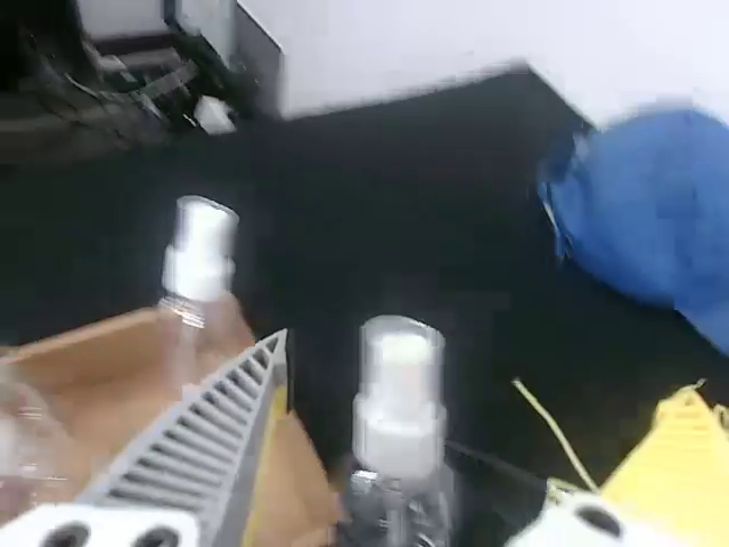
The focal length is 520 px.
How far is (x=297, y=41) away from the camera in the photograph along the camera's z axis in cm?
116.2

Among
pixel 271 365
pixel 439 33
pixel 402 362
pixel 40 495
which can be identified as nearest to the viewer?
pixel 271 365

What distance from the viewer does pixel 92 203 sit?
44.5cm

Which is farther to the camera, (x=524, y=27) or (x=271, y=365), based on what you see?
(x=524, y=27)

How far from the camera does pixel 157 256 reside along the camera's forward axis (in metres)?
0.418

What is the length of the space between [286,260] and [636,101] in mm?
436

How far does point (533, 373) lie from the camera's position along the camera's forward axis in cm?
40.3

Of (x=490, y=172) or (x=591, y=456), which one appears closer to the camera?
(x=591, y=456)

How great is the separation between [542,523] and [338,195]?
1.459 feet

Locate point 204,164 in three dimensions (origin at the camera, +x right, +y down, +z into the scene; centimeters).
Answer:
(-14.2, -9.9, 50.2)

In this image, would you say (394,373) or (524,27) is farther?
(524,27)

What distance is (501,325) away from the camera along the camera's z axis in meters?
0.430

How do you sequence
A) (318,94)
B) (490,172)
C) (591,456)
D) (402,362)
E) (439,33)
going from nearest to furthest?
(402,362) → (591,456) → (490,172) → (439,33) → (318,94)

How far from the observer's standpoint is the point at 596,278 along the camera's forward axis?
48.5 centimetres

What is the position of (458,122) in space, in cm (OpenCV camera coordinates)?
(13.1, -17.5, 63.2)

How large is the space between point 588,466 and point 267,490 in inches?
8.64

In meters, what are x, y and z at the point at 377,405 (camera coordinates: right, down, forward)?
(0.009, 0.046, 0.173)

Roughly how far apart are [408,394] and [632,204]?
35.5 cm

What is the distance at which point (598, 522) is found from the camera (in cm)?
7.7

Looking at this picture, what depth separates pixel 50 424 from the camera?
0.315m

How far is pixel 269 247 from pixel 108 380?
0.539 feet

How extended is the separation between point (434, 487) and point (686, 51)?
1.765 feet

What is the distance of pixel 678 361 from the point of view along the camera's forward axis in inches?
17.13
